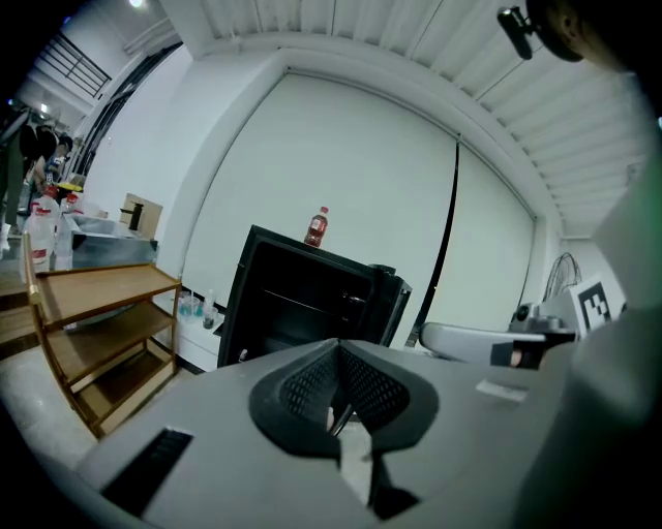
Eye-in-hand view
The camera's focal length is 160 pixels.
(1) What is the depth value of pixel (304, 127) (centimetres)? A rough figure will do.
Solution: 89cm
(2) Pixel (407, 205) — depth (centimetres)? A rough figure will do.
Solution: 97cm
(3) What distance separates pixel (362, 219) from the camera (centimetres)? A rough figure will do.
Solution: 95cm
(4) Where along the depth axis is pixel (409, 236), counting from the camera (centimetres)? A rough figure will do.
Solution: 98cm
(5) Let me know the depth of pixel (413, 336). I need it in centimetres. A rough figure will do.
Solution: 102cm
